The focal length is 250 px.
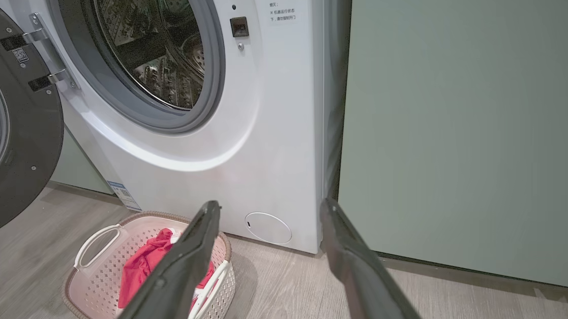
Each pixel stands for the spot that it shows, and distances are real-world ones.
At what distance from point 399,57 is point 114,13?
0.525m

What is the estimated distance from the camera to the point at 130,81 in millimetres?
522

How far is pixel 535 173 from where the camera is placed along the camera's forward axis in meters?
0.329

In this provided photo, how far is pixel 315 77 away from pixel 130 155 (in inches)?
18.39

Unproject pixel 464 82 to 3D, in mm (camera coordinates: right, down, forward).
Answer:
(200, -86, 288)

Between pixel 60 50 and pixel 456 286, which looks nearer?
pixel 60 50

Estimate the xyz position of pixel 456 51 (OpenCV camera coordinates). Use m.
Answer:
(0.181, -0.114, 0.272)

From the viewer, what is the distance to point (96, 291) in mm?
475

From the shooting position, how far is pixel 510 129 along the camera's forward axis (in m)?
0.305

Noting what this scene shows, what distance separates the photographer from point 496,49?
0.262 meters

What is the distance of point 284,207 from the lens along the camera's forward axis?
50.4 cm

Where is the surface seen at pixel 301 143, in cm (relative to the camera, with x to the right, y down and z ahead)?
(2.7, -2.5, 39.2)

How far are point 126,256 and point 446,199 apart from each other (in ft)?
2.130

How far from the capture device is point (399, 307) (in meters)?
0.065

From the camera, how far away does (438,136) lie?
0.335 metres

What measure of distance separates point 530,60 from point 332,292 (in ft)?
1.629

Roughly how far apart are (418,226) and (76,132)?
0.770m

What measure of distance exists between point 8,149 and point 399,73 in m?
0.636

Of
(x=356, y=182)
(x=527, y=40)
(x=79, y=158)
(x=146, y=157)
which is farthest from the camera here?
(x=79, y=158)

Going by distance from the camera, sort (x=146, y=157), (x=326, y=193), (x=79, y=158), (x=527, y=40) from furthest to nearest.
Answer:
(x=79, y=158) > (x=146, y=157) > (x=326, y=193) > (x=527, y=40)

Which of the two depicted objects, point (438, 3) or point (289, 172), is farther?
point (289, 172)

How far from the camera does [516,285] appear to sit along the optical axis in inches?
20.68
